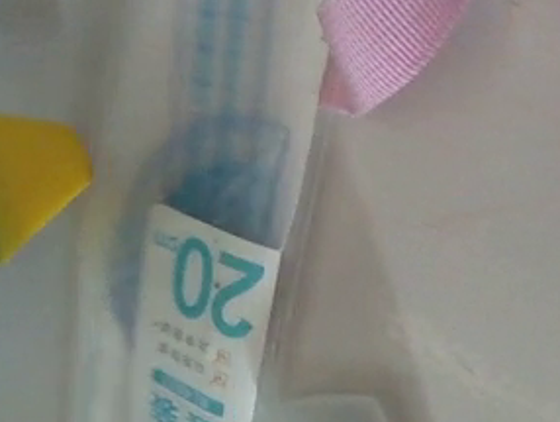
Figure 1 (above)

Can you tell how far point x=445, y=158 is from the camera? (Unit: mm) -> 191
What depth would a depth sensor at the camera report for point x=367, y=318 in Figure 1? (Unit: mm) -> 211
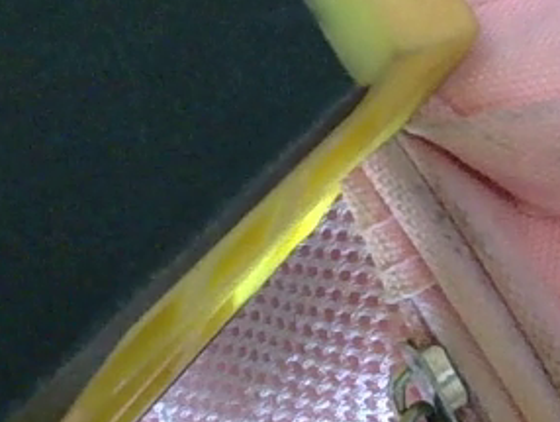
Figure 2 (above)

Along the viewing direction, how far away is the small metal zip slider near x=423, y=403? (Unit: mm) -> 91
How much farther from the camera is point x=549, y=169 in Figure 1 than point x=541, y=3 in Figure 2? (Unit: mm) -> 95
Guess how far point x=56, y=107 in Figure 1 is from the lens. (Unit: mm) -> 280
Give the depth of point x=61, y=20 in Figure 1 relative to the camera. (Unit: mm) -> 272
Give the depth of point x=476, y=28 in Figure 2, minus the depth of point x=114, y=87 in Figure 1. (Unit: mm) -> -181
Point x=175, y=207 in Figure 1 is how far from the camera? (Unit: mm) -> 251
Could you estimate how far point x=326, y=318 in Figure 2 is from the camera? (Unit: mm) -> 96
